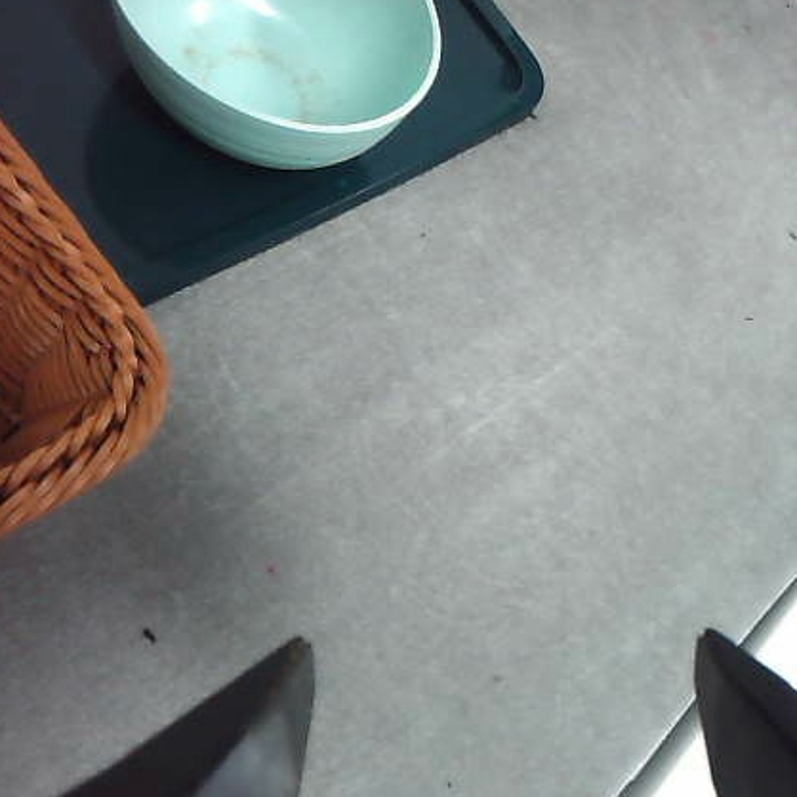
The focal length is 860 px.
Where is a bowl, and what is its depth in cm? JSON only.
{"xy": [286, 79], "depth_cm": 37.1}
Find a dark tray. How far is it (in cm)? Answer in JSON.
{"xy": [456, 107], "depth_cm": 40.7}
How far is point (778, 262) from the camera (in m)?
0.48
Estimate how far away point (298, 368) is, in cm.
33.1
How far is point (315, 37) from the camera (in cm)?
38.1
